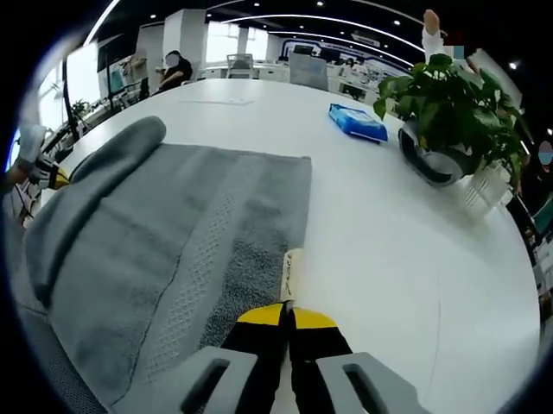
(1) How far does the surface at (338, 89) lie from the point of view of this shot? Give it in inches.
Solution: 88
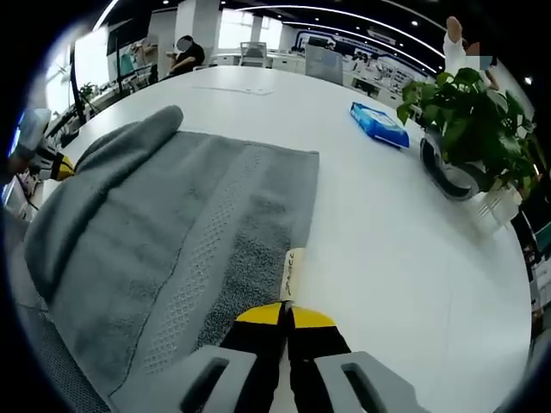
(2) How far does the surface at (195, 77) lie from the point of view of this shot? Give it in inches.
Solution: 22
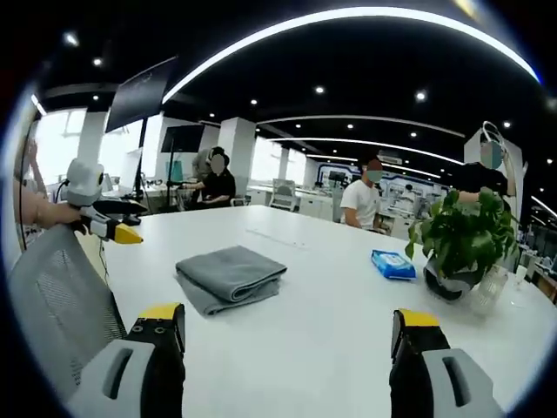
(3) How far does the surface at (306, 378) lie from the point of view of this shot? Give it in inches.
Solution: 6
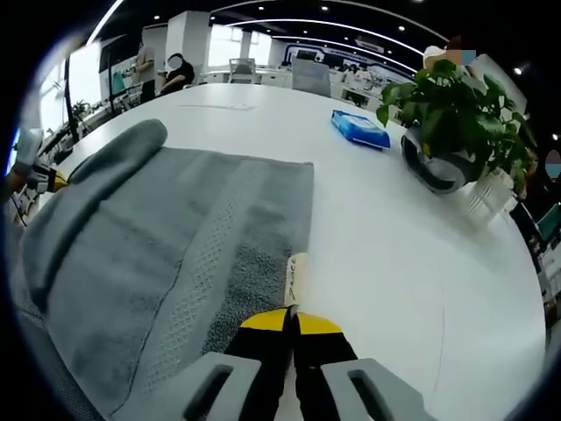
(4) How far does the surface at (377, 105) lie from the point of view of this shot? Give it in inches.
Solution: 73
